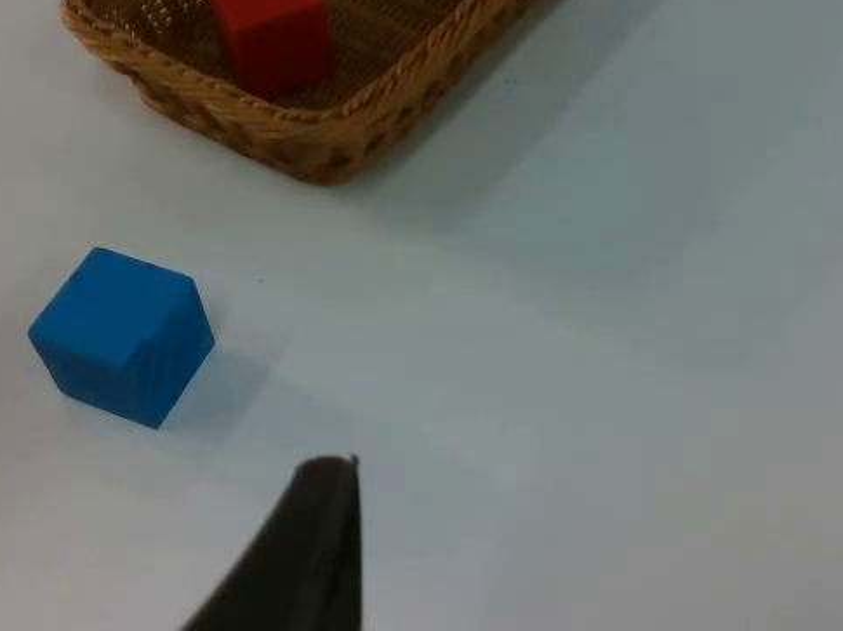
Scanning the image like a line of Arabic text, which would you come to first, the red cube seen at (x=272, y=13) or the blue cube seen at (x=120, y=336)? the red cube
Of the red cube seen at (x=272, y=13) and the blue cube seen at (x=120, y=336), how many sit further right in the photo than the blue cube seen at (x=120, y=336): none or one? one
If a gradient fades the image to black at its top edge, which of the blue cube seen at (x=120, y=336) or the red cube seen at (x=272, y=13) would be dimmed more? the red cube
